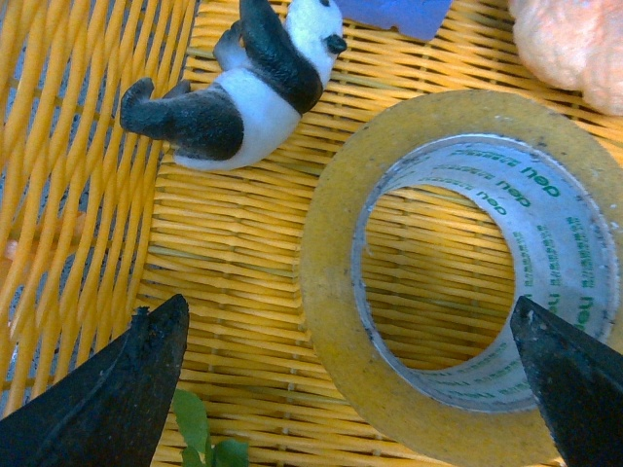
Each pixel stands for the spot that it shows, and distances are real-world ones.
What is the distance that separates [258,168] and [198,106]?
1.66 inches

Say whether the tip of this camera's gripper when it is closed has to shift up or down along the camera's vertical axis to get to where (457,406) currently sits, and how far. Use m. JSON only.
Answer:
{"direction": "down", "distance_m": 0.026}

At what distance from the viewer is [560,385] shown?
8.4 centimetres

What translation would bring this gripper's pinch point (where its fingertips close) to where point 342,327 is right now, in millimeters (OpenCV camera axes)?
(-2, 5, 2)

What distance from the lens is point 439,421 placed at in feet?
0.335

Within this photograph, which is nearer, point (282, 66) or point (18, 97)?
point (18, 97)

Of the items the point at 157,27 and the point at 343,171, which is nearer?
the point at 343,171

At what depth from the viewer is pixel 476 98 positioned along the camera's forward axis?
0.117m

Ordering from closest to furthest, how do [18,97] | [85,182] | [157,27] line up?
[18,97]
[85,182]
[157,27]

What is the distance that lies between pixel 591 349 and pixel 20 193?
0.146 meters

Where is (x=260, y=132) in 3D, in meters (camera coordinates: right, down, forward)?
(-0.017, -0.037, 0.134)

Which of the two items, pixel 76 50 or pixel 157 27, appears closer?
pixel 76 50

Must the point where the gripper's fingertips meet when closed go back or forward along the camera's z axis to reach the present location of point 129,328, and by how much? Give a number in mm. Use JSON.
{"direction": "back", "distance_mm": 18}

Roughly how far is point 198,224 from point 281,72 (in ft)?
0.214

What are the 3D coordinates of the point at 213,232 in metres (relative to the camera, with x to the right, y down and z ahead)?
(-0.039, -0.003, 0.155)

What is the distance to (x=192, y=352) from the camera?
14.6 cm

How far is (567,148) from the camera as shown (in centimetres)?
11.8

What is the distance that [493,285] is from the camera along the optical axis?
15.9 cm

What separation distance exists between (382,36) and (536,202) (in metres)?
0.098

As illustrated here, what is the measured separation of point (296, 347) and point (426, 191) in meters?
0.083

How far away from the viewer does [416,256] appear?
0.159 m

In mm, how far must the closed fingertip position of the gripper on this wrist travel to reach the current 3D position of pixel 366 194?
33

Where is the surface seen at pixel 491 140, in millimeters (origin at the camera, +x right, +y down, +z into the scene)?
(55, -30, 118)

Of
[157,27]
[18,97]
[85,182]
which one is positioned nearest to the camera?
[18,97]

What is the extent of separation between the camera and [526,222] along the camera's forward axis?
14.3 cm

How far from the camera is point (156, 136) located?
12.2 cm
